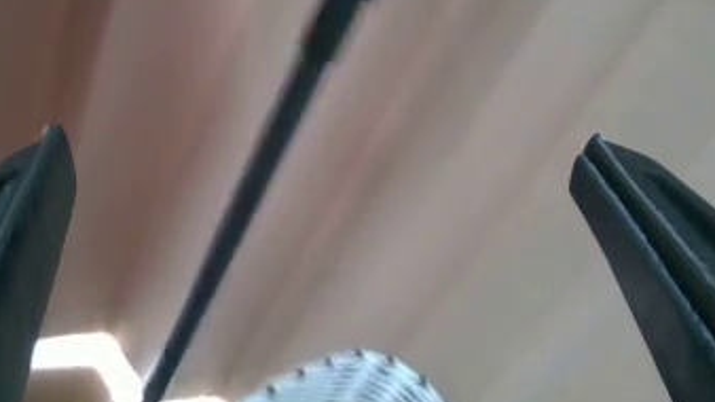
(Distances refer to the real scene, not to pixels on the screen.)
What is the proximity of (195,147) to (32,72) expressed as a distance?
0.195 metres

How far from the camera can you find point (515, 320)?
2.709 feet

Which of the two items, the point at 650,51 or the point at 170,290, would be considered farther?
the point at 170,290

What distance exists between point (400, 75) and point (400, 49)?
1.01 inches

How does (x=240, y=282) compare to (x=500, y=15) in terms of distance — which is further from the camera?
(x=240, y=282)

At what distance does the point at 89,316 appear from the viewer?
3.033 feet

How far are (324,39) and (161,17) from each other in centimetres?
31.7

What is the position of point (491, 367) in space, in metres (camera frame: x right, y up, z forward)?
(0.164, -0.207, 0.876)

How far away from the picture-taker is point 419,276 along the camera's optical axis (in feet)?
2.623

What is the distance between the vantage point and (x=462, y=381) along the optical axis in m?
0.898

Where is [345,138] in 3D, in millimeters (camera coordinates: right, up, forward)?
(-14, 64, 707)

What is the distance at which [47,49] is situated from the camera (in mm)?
689

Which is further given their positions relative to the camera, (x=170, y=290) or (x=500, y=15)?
(x=170, y=290)

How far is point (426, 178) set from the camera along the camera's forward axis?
0.723 meters

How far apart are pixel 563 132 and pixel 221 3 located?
1.158 ft

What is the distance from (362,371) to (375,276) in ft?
0.564

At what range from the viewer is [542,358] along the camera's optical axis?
85.9 centimetres

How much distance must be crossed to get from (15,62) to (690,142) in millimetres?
687

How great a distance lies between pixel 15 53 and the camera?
0.692m

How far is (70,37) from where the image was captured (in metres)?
0.679

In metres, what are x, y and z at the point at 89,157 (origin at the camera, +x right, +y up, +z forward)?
(-0.313, 0.051, 0.766)
